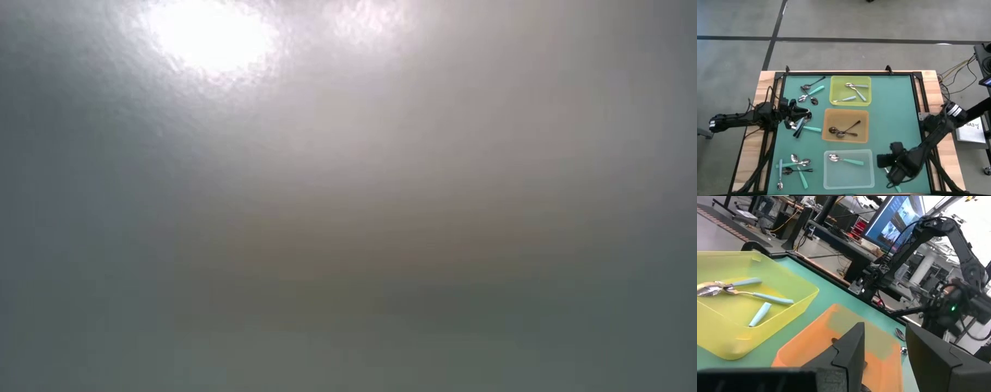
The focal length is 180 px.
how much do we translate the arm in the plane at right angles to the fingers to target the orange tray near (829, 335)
10.8 centimetres left and 17.6 centimetres down, roughly.
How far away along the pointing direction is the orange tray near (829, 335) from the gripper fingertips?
Approximately 28.1 centimetres.
